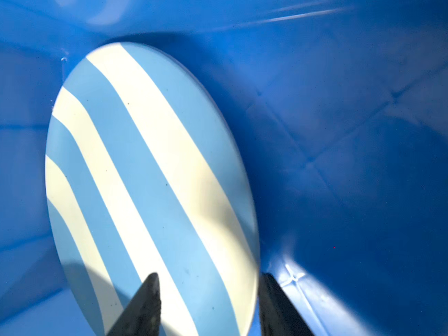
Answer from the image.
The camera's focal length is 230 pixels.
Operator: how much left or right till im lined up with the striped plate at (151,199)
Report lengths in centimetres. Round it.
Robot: About 3cm left, I think.
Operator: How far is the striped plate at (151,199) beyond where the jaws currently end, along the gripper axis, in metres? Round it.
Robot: The striped plate at (151,199): 0.05m.
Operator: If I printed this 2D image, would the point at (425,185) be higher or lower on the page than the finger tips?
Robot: In the 2D image, the point at (425,185) appears higher than the finger tips.
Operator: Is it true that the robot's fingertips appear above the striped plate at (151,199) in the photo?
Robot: No.
